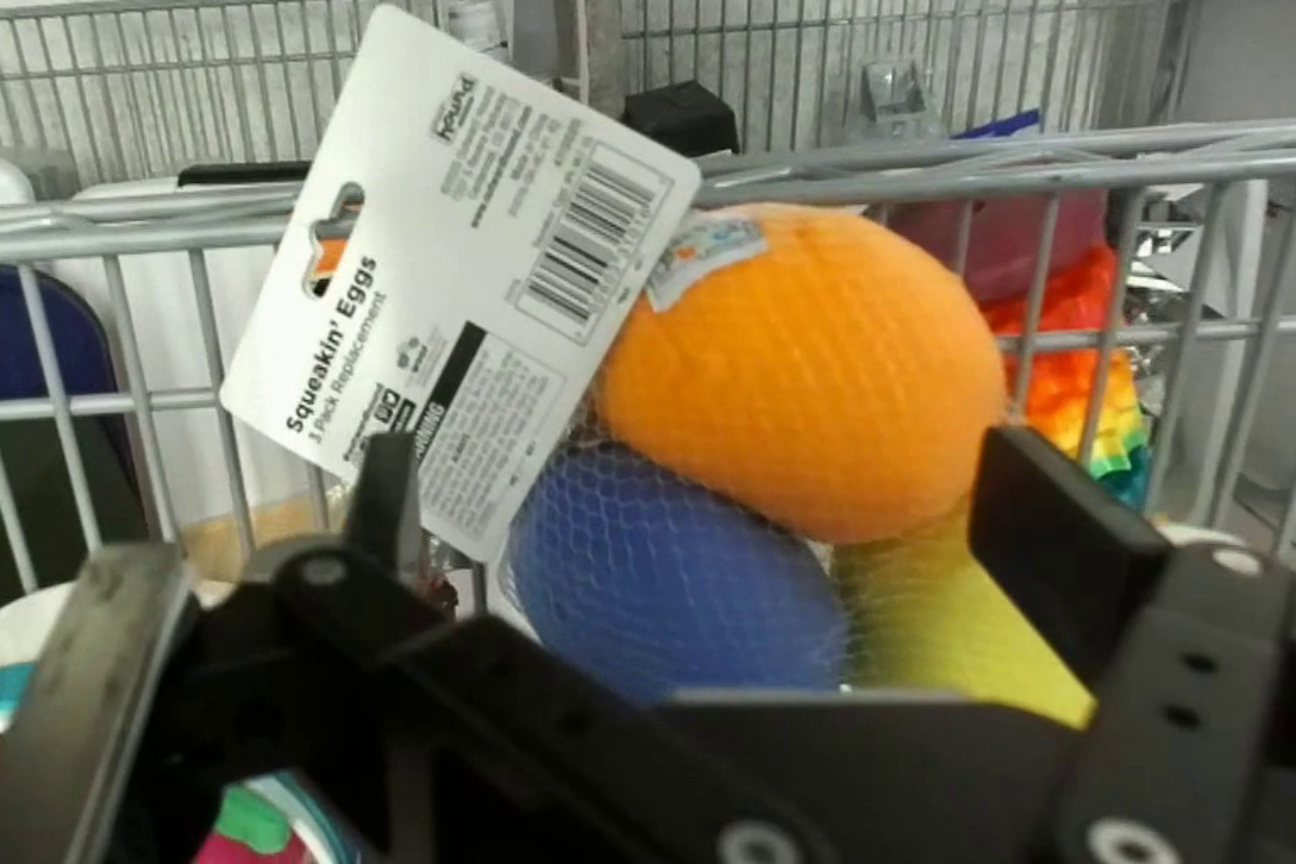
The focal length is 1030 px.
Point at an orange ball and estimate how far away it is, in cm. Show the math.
Position in the image: (807, 383)
Edge pixels: (746, 505), (886, 229)
Apparent size = √((886 - 746)² + (505 - 229)²) = 309 px
Physical size ≈ 6.3 cm
Depth = focal length · physical size / apparent size = 1030 · 6.3 / 309 = 21.0 cm
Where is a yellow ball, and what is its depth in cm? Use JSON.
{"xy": [944, 635], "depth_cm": 21.9}
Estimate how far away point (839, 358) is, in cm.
19.5
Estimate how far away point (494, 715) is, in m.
0.085
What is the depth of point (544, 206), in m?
0.206
